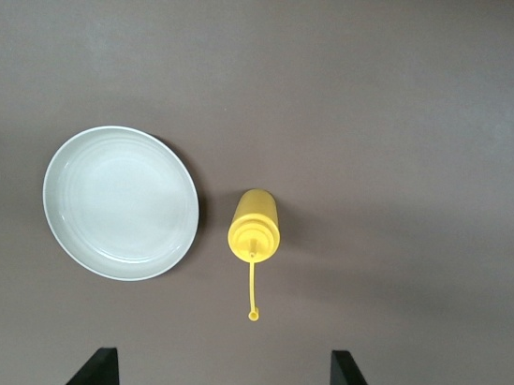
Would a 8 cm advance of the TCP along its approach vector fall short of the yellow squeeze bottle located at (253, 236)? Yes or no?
yes
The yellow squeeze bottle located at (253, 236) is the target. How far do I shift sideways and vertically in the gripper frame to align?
You'd move 1.3 cm to the right and 3.3 cm up.
